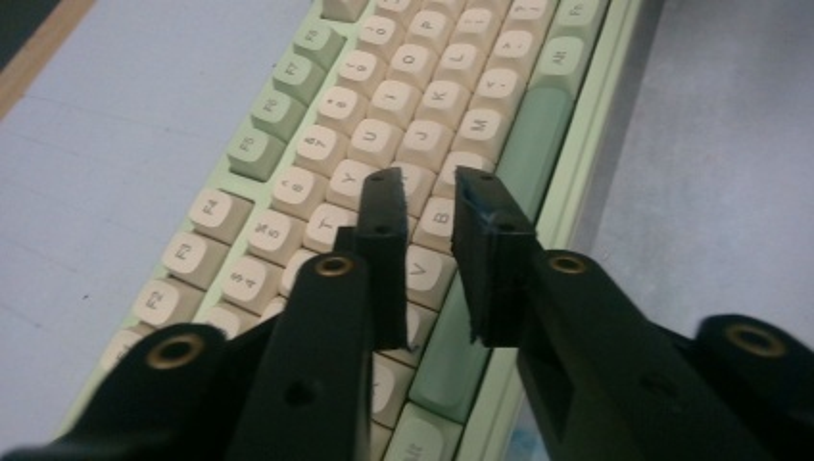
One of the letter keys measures 17 mm across.
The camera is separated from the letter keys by 161 mm.
